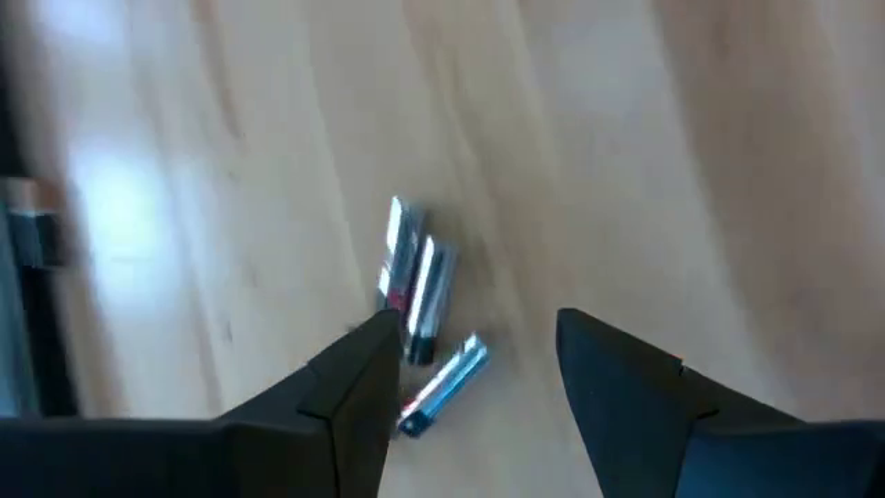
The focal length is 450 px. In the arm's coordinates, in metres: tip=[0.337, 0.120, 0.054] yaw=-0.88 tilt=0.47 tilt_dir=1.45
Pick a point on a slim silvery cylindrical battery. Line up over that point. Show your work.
Slim silvery cylindrical battery: pixel (429, 309)
Going straight down, the gripper lands at: (530, 300)
Offset right in the picture ≈ -0.038 m
Offset up in the picture ≈ -0.004 m
Picture right, in the arm's axes = (cos(yaw), sin(yaw)) = (cos(-0.88), sin(-0.88)) = (0.637, -0.771)
Picture up, in the arm's axes = (-sin(yaw), cos(yaw)) = (0.771, 0.637)
Move = offset right × picture right + offset up × picture up = -0.038 × (0.637, -0.771) + (-0.004) × (0.771, 0.637) = (-0.027, 0.027) m
New position = tip + move = (0.337, 0.120) + (-0.027, 0.027) = (0.310, 0.147) m
Distance to move = √((-0.027)² + 0.027²) = 0.038 m
Lined up to begin with (within 0.02 m)? 0.038 ≥ 0.02, so no
